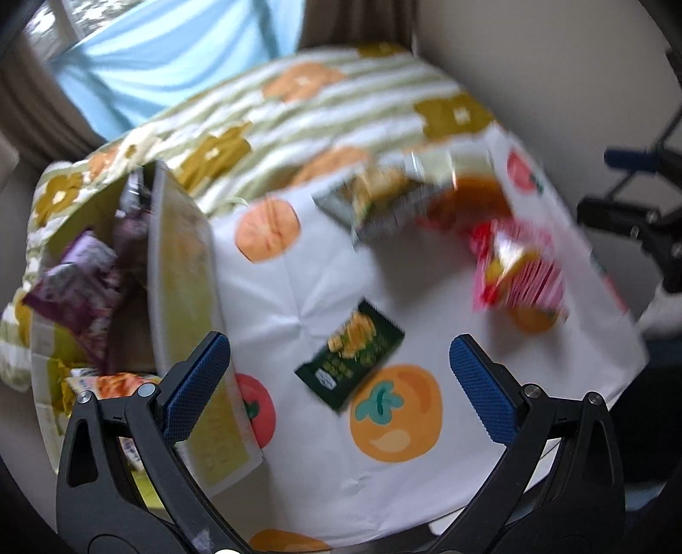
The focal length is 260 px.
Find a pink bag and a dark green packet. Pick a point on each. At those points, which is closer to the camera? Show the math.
Pink bag: at (520, 268), depth ≈ 19.2 cm
Dark green packet: at (351, 356), depth ≈ 23.9 cm
Comparison: 19.2 < 23.9
Closer to the camera: pink bag
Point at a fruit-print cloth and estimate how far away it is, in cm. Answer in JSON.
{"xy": [294, 298], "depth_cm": 27.4}
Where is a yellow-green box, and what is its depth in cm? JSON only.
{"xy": [183, 273], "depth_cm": 21.2}
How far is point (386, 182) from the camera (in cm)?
23.1
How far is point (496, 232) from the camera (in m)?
0.226
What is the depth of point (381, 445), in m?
0.196
